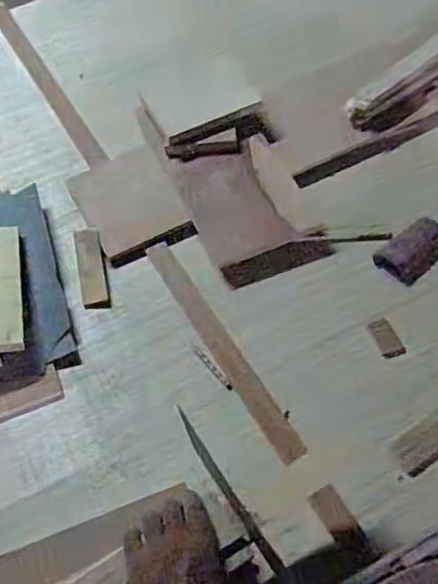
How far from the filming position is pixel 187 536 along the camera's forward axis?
1.870 ft

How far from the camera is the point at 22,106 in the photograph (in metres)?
1.047

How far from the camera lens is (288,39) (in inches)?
40.34

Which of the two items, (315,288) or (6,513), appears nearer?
(6,513)

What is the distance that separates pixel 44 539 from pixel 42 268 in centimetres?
36.0

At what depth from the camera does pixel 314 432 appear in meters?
0.708

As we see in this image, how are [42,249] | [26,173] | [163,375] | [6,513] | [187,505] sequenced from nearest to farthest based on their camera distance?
1. [187,505]
2. [6,513]
3. [163,375]
4. [42,249]
5. [26,173]

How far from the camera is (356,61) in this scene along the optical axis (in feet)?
3.212

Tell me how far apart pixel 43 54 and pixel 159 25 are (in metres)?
0.222

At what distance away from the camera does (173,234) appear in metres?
0.859

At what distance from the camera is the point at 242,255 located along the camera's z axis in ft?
2.756

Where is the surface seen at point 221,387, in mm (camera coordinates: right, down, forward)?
(2, 121, 741)

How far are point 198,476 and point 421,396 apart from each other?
29.2cm

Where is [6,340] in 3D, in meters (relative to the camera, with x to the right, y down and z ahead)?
(-0.274, 0.064, 0.749)

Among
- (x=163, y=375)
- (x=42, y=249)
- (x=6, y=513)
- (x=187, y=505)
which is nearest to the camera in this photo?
(x=187, y=505)

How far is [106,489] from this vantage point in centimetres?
68.6

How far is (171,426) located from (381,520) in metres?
0.262

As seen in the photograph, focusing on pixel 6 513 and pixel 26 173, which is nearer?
pixel 6 513

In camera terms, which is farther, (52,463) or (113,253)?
(113,253)

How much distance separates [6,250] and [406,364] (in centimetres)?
54.8

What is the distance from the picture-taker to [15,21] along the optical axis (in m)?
1.157

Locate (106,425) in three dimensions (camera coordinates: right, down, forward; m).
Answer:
(-0.142, 0.168, 0.728)

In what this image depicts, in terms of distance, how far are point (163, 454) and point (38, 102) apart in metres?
0.673
